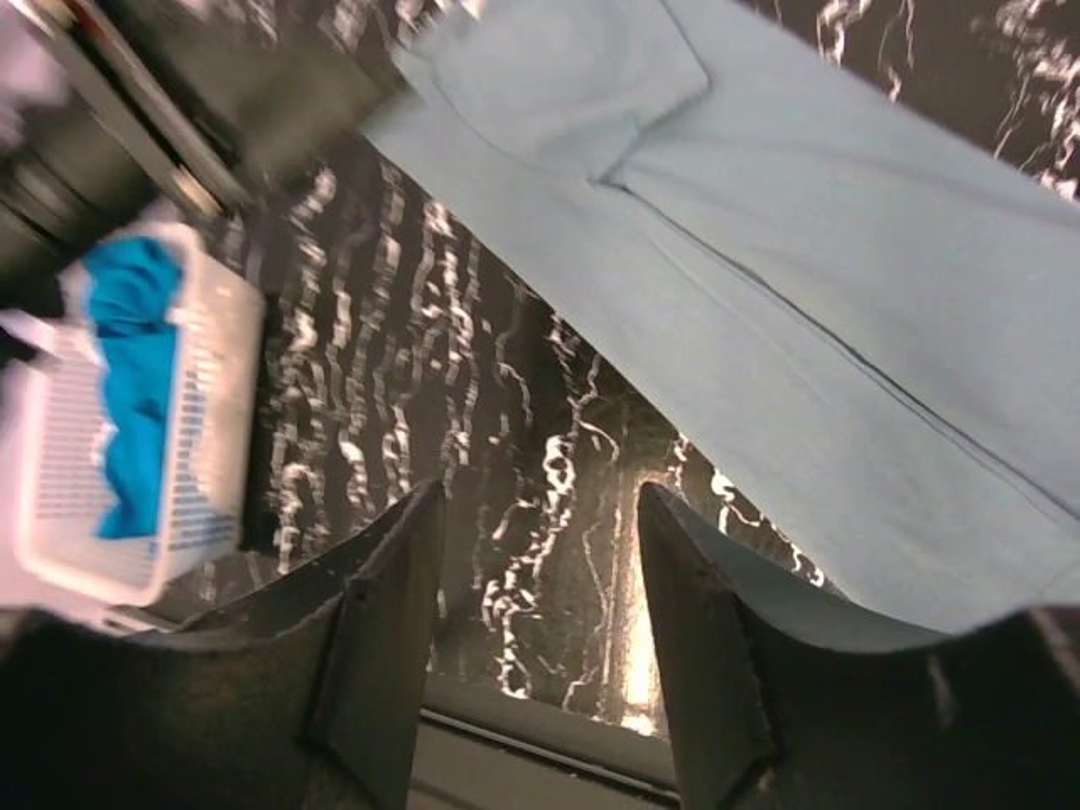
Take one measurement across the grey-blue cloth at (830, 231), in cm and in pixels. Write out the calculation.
True span ≈ 24.2 cm
Edges: (661, 409), (932, 125)
Span in the image = √((932 - 661)² + (409 - 125)²) = 393 px
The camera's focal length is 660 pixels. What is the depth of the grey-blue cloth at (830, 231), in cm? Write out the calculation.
Distance = focal length · true span / span in the image = 660 · 24.2 / 393 = 40.6 cm
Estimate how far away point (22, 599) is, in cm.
70.9
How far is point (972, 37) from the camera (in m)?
0.39
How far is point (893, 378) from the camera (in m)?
0.40
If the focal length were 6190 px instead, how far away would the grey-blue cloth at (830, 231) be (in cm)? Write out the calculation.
Distance = focal length · true span / span in the image = 6190 · 24.2 / 393 = 381.2 cm
